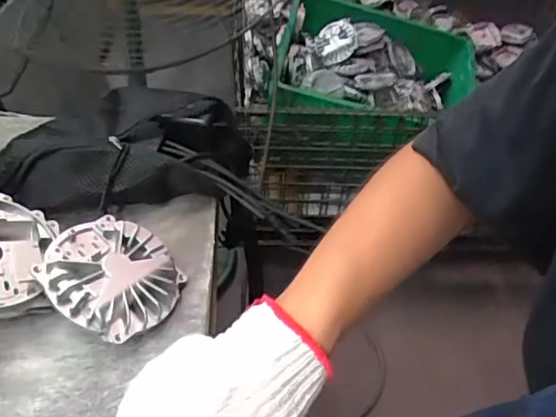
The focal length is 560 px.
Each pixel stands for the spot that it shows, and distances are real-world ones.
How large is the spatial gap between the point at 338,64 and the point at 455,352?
2.792 feet

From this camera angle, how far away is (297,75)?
1.467 m

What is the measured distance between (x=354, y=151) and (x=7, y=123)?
93.7 cm

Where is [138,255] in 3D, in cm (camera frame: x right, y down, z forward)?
(-12.1, 4.0, 48.1)

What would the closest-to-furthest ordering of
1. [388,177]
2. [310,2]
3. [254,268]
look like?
[388,177], [254,268], [310,2]

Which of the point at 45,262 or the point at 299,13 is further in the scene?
the point at 299,13

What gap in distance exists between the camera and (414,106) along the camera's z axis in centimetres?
156.0

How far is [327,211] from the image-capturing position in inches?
61.29

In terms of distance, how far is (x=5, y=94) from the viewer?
56.94 inches

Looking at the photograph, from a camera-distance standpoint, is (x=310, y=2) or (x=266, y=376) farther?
(x=310, y=2)

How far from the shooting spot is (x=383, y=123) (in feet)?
4.616

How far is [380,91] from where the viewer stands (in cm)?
152.4

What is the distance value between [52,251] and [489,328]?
138.4cm

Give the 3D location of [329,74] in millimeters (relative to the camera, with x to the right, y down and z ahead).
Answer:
(136, -359, 1497)

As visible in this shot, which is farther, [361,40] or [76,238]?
[361,40]

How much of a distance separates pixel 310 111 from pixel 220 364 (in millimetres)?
1087

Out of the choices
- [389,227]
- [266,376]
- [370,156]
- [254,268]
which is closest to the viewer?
[266,376]

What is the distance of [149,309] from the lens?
45.0cm

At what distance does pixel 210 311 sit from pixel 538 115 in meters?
0.297

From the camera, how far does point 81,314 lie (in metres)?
0.421

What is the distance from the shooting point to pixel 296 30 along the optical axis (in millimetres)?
1612

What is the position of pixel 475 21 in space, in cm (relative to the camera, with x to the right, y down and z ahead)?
(77.1, -73.2, 220.5)

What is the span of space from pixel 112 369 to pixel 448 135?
309 mm
